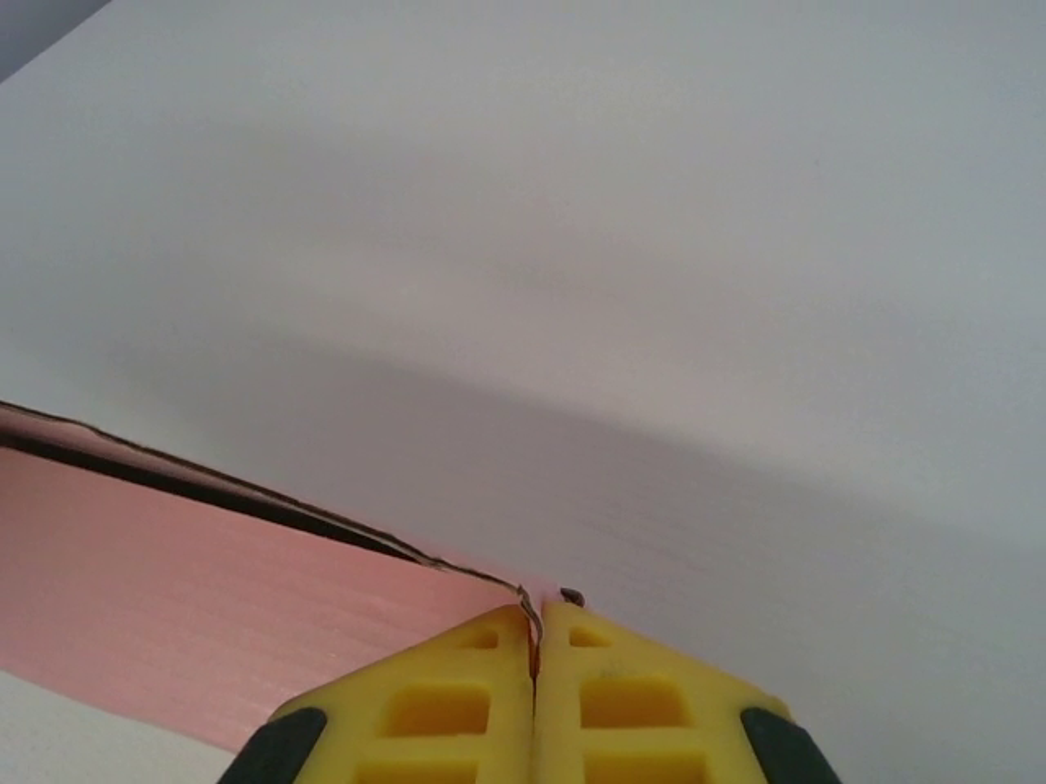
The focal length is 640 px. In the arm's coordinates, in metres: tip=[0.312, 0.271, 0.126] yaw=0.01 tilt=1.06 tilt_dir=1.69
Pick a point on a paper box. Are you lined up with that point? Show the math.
Paper box: pixel (180, 605)
Going straight down, the gripper lands at: (608, 725)
Offset right in the image: about -0.080 m
Offset up in the image: about 0.014 m
Image right, in the arm's axes = (cos(yaw), sin(yaw)) = (cos(0.01), sin(0.01)) = (1.000, 0.010)
Image up, in the arm's axes = (-sin(yaw), cos(yaw)) = (-0.010, 1.000)
Move = offset right * image right + offset up * image up = -0.080 * (1.000, 0.010) + 0.014 * (-0.010, 1.000) = (-0.080, 0.013) m
Goal = tip + move = (0.312, 0.271) + (-0.080, 0.013) = (0.232, 0.284) m
Distance to move = sqrt((-0.080)^2 + 0.013^2) = 0.081 m
Lined up (within 0.02 m)? 0.081 >= 0.02, so no
